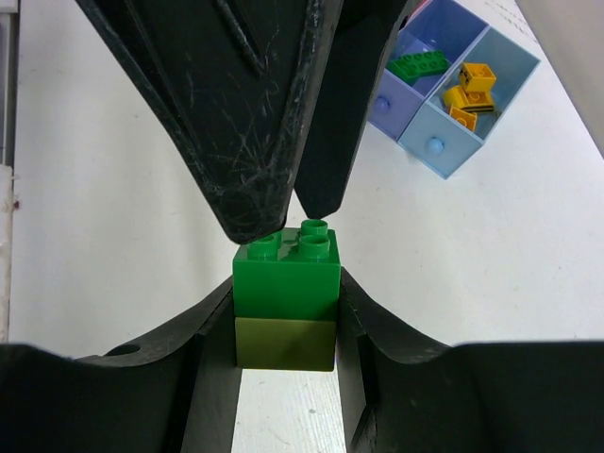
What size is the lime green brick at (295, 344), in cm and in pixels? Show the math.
Actual size: about 3.1 cm
Opposite edges: (236, 342), (334, 346)
Size in the image = sqrt((334 - 236)^2 + (346 - 342)^2) = 98 px
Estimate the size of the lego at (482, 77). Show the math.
Actual size: about 4.1 cm
Opposite edges: (459, 77), (495, 77)
Size in the image = 495 - 459 = 36 px
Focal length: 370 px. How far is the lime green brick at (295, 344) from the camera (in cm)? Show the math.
Distance from the camera = focal length * actual size / size in the image = 370 * 3.1 / 98 = 11.7 cm
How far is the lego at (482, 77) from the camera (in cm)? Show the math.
Distance from the camera = focal length * actual size / size in the image = 370 * 4.1 / 36 = 42.1 cm
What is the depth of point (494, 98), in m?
0.487
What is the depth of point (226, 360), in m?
0.106
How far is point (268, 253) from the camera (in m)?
0.112
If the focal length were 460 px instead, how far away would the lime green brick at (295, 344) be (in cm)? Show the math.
Distance from the camera = focal length * actual size / size in the image = 460 * 3.1 / 98 = 14.6 cm
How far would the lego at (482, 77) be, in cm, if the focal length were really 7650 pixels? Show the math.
Distance from the camera = focal length * actual size / size in the image = 7650 * 4.1 / 36 = 871.2 cm
